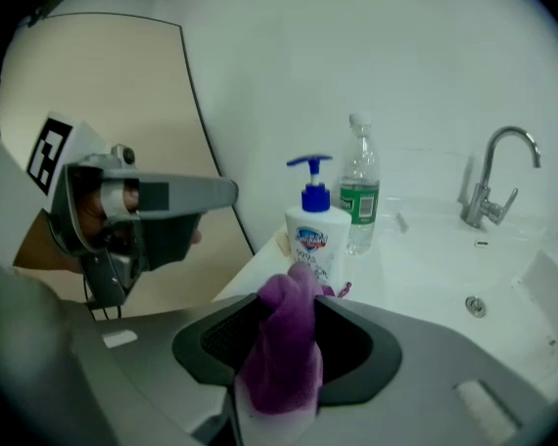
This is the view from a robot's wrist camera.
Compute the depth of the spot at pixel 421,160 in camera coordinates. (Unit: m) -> 0.265
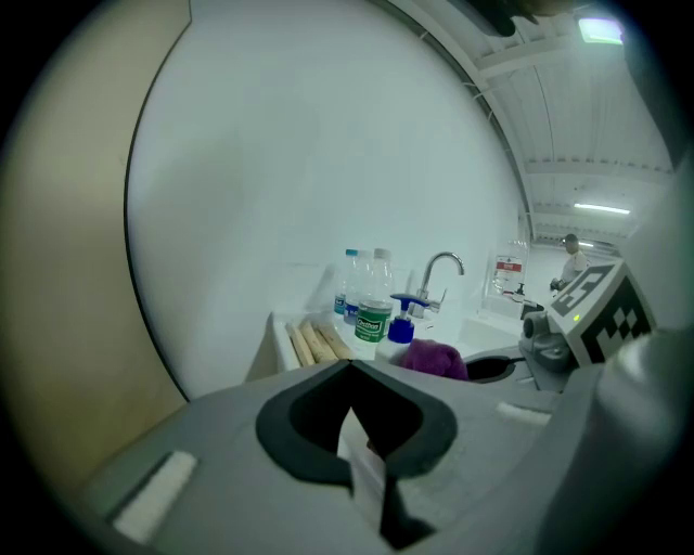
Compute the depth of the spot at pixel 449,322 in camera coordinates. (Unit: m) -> 0.613
